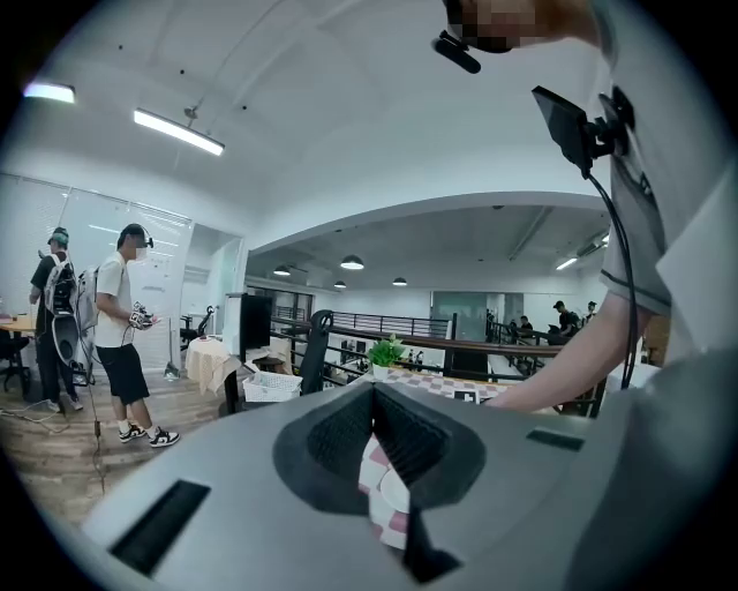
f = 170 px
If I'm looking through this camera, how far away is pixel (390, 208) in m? 1.5
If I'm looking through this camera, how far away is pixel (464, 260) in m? 5.4
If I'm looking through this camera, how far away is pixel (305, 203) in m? 2.2
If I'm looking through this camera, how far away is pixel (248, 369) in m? 2.6
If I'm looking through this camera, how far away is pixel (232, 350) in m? 1.0
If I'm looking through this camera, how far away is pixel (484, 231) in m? 3.8
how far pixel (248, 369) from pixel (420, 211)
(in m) 3.5
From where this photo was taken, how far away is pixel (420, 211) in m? 1.5
